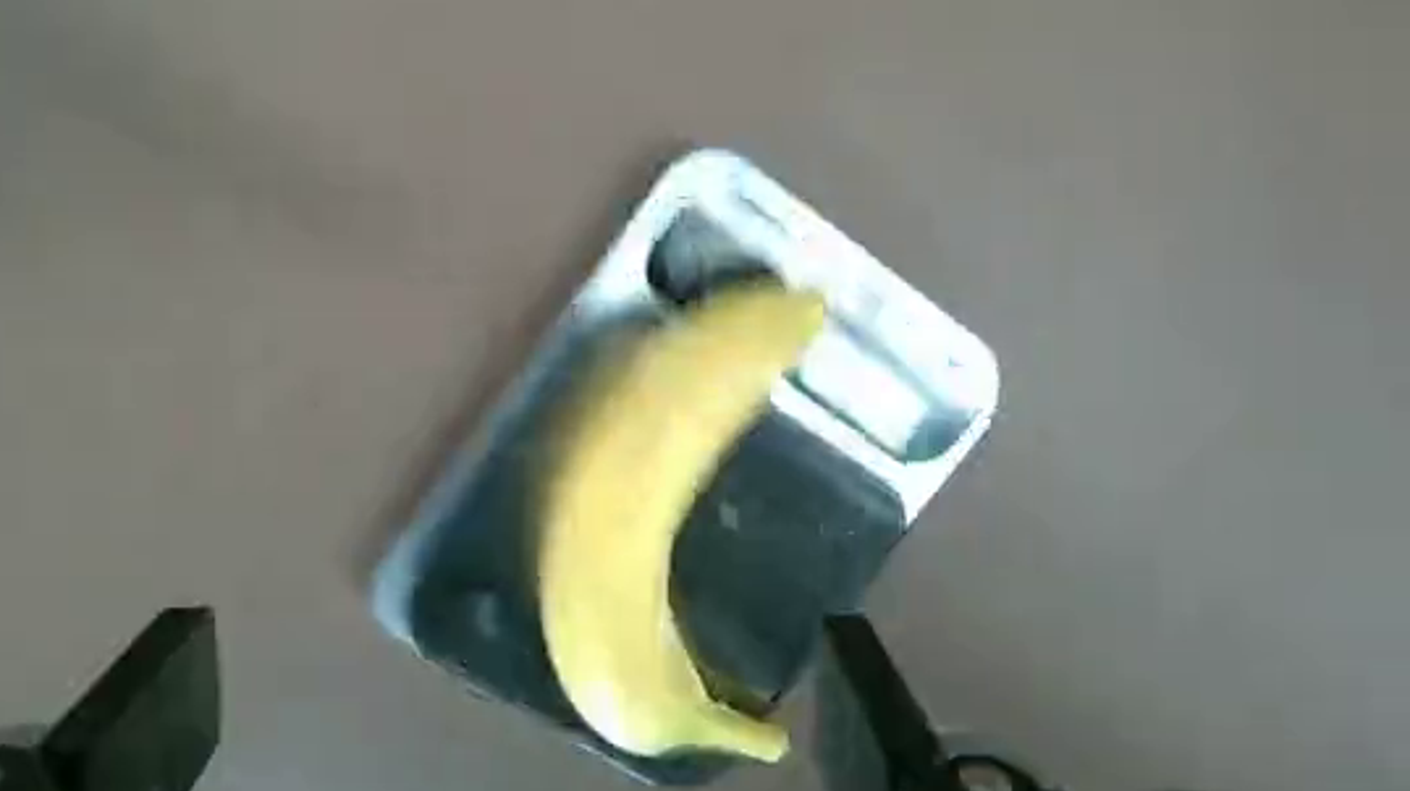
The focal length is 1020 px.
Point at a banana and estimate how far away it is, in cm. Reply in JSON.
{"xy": [672, 402], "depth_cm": 32.8}
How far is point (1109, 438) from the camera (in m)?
0.387
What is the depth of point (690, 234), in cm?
34.6
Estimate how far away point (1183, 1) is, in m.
0.354
